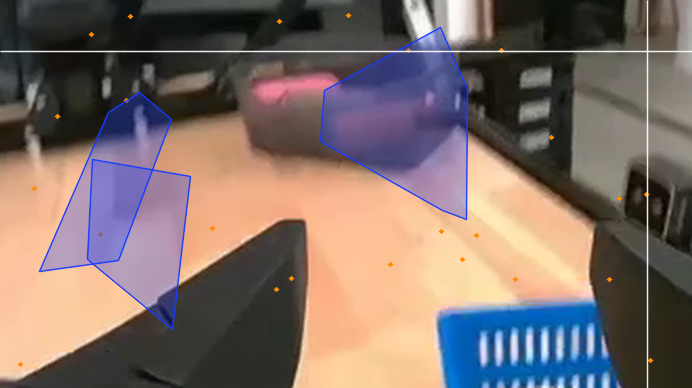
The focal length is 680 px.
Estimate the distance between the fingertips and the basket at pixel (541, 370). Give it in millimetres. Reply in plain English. The gap between the jaw tips and the basket at pixel (541, 370) is about 264 millimetres.
